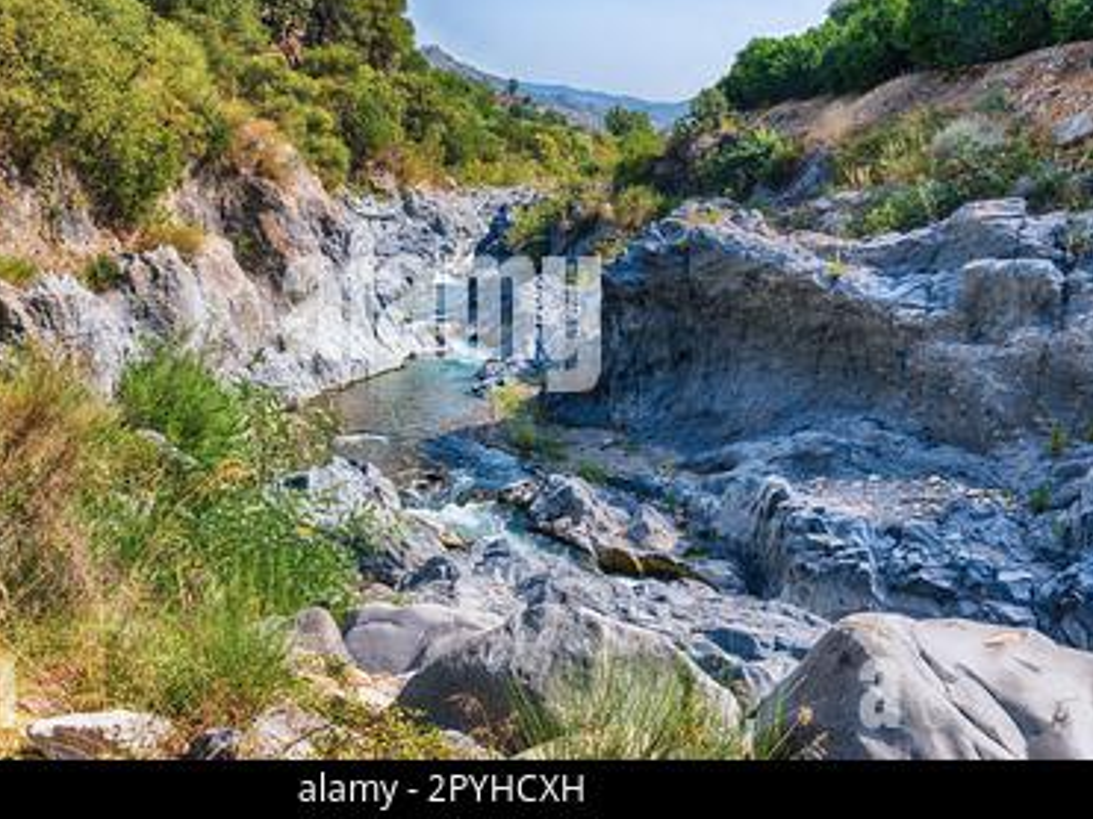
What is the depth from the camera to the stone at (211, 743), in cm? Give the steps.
Opposite edges: (188, 744), (240, 744)
Actual size across the line of sight ~ 16.6 cm
Size in pixels = 240 - 188 = 52 px
Focal length ~ 980 px
Depth = focal length * actual size / size in pixels = 980 * 16.6 / 52 = 312.8 cm
